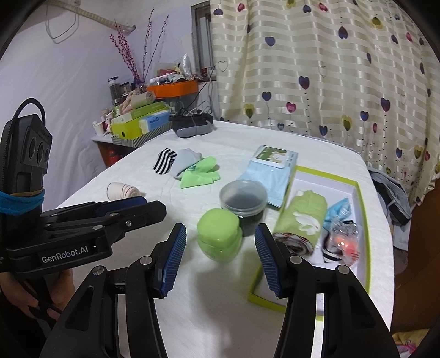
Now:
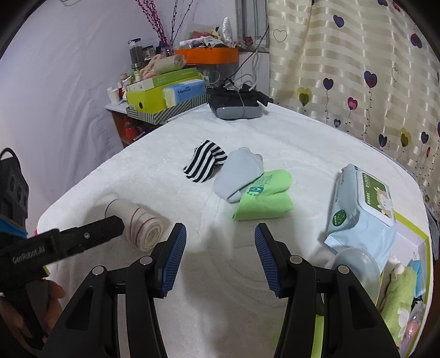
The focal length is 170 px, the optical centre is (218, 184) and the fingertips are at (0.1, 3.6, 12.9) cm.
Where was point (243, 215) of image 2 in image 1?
[185, 184]
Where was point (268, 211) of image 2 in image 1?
[201, 180]
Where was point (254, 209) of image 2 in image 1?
[191, 179]
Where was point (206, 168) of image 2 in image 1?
[166, 164]
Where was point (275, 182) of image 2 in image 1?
[203, 162]
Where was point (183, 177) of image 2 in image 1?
[153, 173]
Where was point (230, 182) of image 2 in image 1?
[177, 167]
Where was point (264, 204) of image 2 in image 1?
[198, 175]
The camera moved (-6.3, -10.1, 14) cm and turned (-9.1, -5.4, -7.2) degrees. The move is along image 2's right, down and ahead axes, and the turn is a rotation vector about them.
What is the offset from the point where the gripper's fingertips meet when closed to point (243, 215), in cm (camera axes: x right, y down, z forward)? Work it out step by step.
Same point in image 1: (185, 184)
Lens distortion: small
With the camera's turn undone = (185, 184) rotated by (9.1, 5.4, 7.2) degrees = (203, 154)
Parallax in y = 154 − 215 = -61 px
Pixels from centre = 154 − 184 = -30 px
Depth = (focal length × move down − pixels from centre × move ahead) ÷ parallax = (170 × (-10.1) − (-30) × 14) ÷ (-61) = (-1717 − (-420)) ÷ (-61) = -1297 ÷ (-61) = 21.3 cm
Right of the camera = (x − centre x) × depth ÷ focal length = (243 − 218) × 21.3 ÷ 170 = 3.1 cm
Down from the camera = (y − centre y) × depth ÷ focal length = (215 − 184) × 21.3 ÷ 170 = 3.9 cm
Offset = (right, down, depth) − fingertips = (3.1, 3.9, 21.3) − (0.1, 3.6, 12.9) = (3.0, 0.3, 8.4) cm
Is that point where the fingertips would close? no
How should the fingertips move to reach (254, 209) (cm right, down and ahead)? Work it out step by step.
Same point in image 1: (191, 179)
Lens distortion: small
With the camera's turn undone = (191, 179) rotated by (9.1, 5.4, 7.2) degrees = (209, 149)
Parallax in y = 149 − 209 = -60 px
Pixels from centre = 149 − 184 = -35 px
Depth = (focal length × move down − pixels from centre × move ahead) ÷ parallax = (170 × (-10.1) − (-35) × 14) ÷ (-60) = (-1717 − (-490)) ÷ (-60) = -1227 ÷ (-60) = 20.4 cm
Right of the camera = (x − centre x) × depth ÷ focal length = (254 − 218) × 20.4 ÷ 170 = 4.3 cm
Down from the camera = (y − centre y) × depth ÷ focal length = (209 − 184) × 20.4 ÷ 170 = 3.0 cm
Offset = (right, down, depth) − fingertips = (4.3, 3.0, 20.4) − (0.1, 3.6, 12.9) = (4.2, -0.6, 7.5) cm
Is that point where the fingertips would close? no
